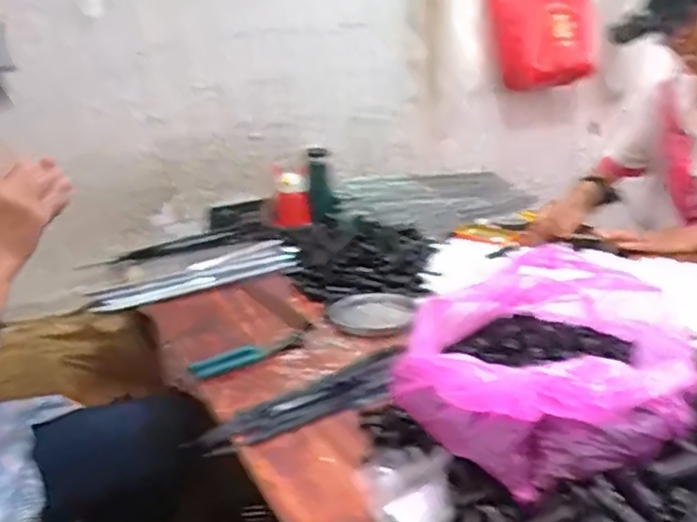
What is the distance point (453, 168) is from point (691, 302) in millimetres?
865

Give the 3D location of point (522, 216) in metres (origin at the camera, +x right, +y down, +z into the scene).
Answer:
(0.374, -0.094, 1.410)

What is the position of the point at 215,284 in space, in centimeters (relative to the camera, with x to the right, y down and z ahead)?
(-26.1, 4.6, 130.1)

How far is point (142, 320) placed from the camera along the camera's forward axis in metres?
1.374

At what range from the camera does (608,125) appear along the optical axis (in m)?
1.857

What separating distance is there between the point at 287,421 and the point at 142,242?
3.062 feet

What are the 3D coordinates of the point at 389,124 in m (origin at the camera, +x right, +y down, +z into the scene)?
(0.100, -0.330, 1.593)

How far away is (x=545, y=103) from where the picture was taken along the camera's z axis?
1826 mm

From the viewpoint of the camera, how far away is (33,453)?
0.999m

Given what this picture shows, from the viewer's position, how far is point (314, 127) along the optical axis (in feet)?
5.483

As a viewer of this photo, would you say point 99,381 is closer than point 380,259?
No

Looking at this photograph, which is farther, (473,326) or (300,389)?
(300,389)

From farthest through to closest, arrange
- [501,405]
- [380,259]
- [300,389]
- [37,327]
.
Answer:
[37,327], [380,259], [300,389], [501,405]

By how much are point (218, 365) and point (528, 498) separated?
0.510 m

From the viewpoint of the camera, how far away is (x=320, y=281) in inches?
44.93

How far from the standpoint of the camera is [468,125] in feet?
5.785

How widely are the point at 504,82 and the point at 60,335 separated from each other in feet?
4.065

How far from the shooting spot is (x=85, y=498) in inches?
39.86

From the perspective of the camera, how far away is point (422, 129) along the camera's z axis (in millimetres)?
1667

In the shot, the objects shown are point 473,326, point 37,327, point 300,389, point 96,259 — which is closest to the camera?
point 473,326

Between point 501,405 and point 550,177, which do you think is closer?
point 501,405

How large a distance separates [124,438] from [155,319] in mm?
309

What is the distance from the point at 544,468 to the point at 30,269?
112.3cm
